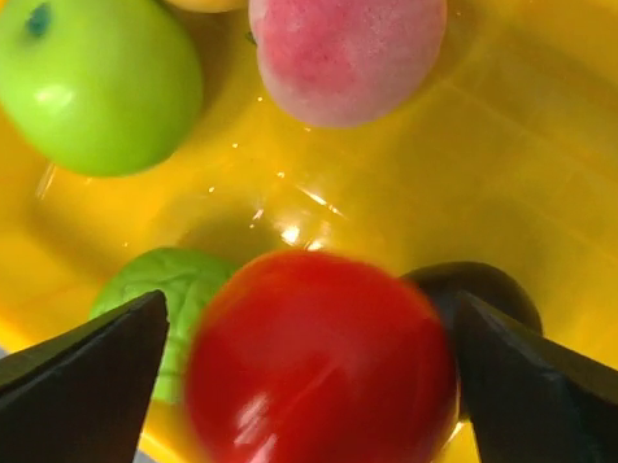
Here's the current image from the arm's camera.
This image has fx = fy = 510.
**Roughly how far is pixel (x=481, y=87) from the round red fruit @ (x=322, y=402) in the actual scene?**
15.9cm

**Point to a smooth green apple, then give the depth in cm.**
(x=95, y=71), 18.3cm

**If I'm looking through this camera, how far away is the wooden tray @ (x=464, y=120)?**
The camera can't see the wooden tray from here.

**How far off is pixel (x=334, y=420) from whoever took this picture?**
11.5cm

